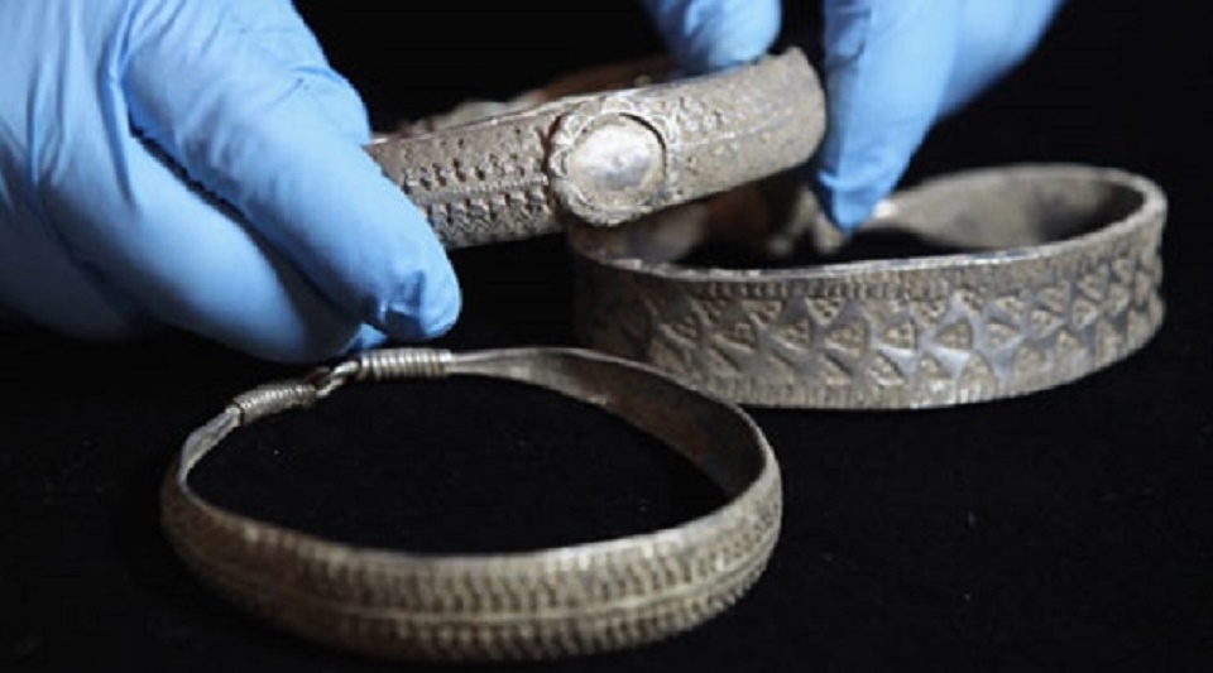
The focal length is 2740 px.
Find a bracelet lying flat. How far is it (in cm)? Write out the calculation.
Location: (500, 581)
Edges: (177, 551), (778, 515)
Size in the image = sqrt((778 - 177)^2 + (551 - 515)^2) = 602 px
True size ≈ 7.2 cm
Distance from the camera = focal length * true size / size in the image = 2740 * 7.2 / 602 = 32.8 cm
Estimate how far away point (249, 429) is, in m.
0.385
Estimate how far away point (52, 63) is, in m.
0.369
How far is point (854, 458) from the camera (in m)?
0.379
